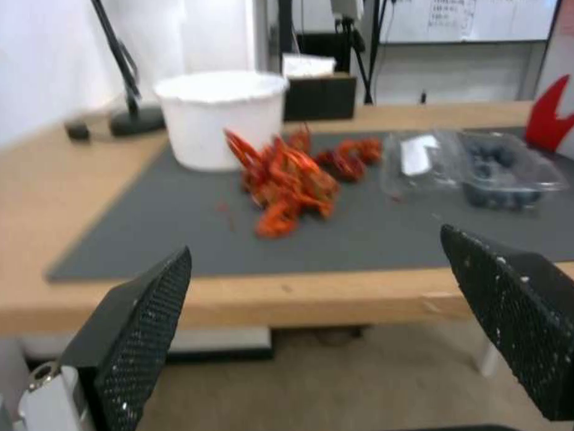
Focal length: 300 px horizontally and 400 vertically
What's the camera's distance to the spot at pixel [164, 207]? A rough figure will do.
Answer: ~39 cm.
What's the spatial distance between the spot at pixel [15, 205] and the spot at pixel [40, 219]? A rough figure will do.
Answer: ~7 cm.
Is it the case that the spot at pixel [102, 331] lies farther from the camera than the spot at pixel [58, 207]? Write 1 for yes and 0 for no.
Answer: 0
Is the spot at pixel [15, 205] less than 100 cm from the camera? Write 1 for yes and 0 for no.
Answer: 1
camera to the spot at pixel [40, 219] distance pls
A rough figure will do.
Answer: ~38 cm.
